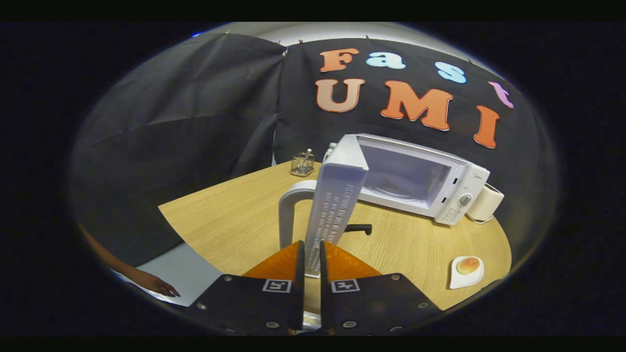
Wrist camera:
**Question:** From where this photo was taken, how far away is the round wooden table at (226,225)? Report lengths in inches.
**Answer:** The camera is 12.7 inches from the round wooden table at (226,225).

**Question:** Depth of point (298,233) from the viewer? Report lengths in inches.
**Answer:** The camera is 13.6 inches from point (298,233).

**Question:** How far away does point (213,229) sit from the point where this was shot? Report lengths in inches.
**Answer:** It's roughly 11.8 inches from the lens.

**Question:** what is distance between the round wooden table at (226,225) and point (298,233)
Report lengths in inches.
**Answer:** That's roughly 6.4 inches.

**Question:** What depth would a depth sensor at the camera report for point (215,155)? Report lengths in inches.
**Answer:** About 33.2 inches.

**Question:** From where this photo was taken, how far away is point (412,149)? Report lengths in inches.
**Answer:** It's roughly 15.1 inches from the lens.

**Question:** How far apart, point to point, are point (420,262) and point (412,149)? Report lengths in inches.
**Answer:** About 12.6 inches apart.

**Question:** Could you estimate how far point (447,238) is from the camera? Report lengths in inches.
**Answer:** Somewhere near 12.8 inches.

